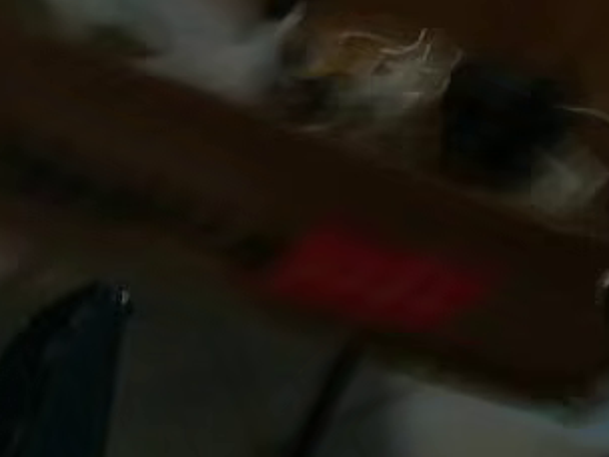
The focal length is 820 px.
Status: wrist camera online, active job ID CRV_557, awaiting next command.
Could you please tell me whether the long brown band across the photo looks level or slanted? It looks slanted, sloping down towards the right.
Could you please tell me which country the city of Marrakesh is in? Marrakesh is in Morocco.
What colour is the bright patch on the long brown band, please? Red
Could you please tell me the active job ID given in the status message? The active job ID is CRV_557.
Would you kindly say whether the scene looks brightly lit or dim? Dim
Of the red label near (379, 283) and the surface at (55, 367), which sits deeper in the scene? The red label near (379, 283)
